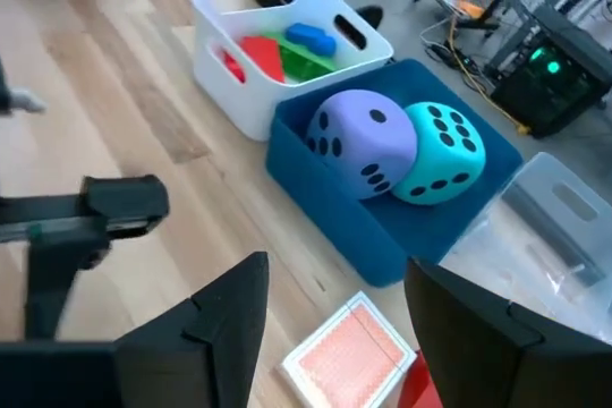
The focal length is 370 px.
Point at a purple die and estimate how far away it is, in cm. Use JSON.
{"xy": [362, 132], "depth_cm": 31.0}
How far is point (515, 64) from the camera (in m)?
2.615
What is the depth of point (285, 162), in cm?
33.3
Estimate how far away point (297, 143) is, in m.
0.307
